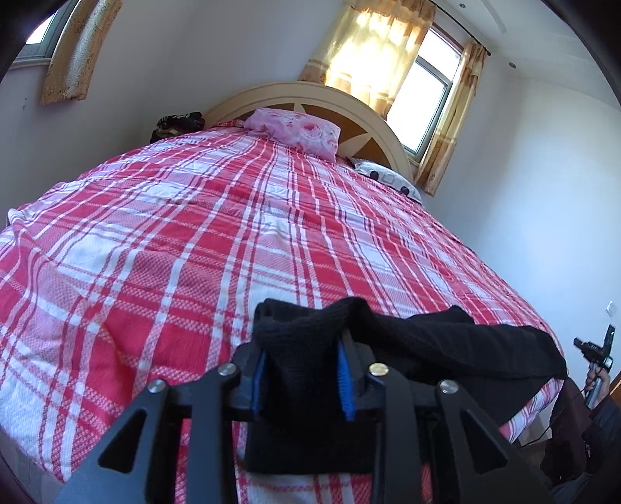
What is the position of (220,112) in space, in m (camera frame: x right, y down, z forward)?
(-0.618, -1.144, 1.440)

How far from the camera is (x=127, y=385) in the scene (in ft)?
0.286

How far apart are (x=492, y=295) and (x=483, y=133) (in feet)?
7.847

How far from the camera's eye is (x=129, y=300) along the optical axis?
130 millimetres

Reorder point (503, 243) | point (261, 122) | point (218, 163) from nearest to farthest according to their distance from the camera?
1. point (218, 163)
2. point (261, 122)
3. point (503, 243)

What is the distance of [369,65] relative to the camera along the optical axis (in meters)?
1.357

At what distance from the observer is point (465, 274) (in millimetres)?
544

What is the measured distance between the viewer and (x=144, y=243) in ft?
0.578

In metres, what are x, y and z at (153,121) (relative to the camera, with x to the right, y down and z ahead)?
(-1.183, -1.134, 1.352)

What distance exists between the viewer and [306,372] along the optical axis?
0.107 m

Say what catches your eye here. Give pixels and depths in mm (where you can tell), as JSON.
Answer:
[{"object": "black pants", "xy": [446, 341]}, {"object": "white patterned pillow", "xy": [388, 179], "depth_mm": 1548}, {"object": "red plaid bed", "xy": [194, 233], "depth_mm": 222}, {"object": "pink flowered pillow", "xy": [294, 131], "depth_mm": 1183}, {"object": "curved headboard", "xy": [310, 93], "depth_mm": 1453}]

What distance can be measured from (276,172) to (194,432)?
0.598 meters

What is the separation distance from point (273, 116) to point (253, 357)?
4.640 ft

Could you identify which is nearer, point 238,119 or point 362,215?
point 362,215

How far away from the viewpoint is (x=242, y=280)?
0.648 feet

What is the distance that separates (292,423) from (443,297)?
36.7cm

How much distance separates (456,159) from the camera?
72.85 inches

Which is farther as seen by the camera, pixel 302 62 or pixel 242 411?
pixel 302 62
